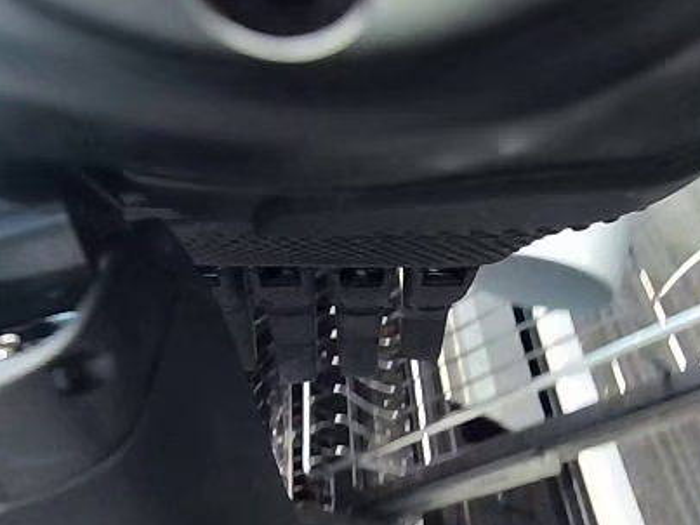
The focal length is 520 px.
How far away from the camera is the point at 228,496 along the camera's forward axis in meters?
0.06

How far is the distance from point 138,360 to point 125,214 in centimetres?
1.8

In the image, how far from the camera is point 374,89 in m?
0.05

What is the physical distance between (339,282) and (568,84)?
0.07 metres

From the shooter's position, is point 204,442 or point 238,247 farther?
point 238,247

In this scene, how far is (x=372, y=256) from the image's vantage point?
0.09 meters

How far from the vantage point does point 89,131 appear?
5.1 centimetres

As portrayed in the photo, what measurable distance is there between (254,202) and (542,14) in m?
0.04

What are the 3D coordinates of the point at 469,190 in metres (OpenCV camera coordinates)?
(0.015, -0.009, 0.065)

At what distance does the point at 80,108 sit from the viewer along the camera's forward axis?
49 mm

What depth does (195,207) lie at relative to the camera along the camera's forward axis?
63 millimetres

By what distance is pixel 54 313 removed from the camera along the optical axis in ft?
0.17

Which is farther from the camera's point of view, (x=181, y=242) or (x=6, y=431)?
(x=181, y=242)

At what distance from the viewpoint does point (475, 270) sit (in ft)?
0.39

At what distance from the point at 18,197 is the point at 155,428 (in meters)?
0.03

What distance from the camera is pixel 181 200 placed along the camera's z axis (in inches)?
2.40

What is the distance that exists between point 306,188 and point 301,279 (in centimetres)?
5.6

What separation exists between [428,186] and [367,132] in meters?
0.01

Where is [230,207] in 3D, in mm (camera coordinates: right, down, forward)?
(-15, -7, 64)

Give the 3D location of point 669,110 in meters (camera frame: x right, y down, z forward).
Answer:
(0.034, -0.016, 0.058)

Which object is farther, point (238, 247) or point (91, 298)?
point (238, 247)
